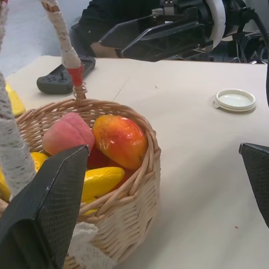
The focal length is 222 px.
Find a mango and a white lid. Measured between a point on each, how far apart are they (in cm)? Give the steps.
Mango: pixel (120, 140), depth ≈ 26.3 cm
White lid: pixel (234, 100), depth ≈ 51.2 cm
Difference across the image ≈ 26.0 cm
Depth difference = 51.2 − 26.3 = 24.9 cm
Distance = √(difference across the image² + depth difference²) = √(26.0² + 24.9²) = 36.0 cm
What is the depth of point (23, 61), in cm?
74.9
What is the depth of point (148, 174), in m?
0.210
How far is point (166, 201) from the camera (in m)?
0.296
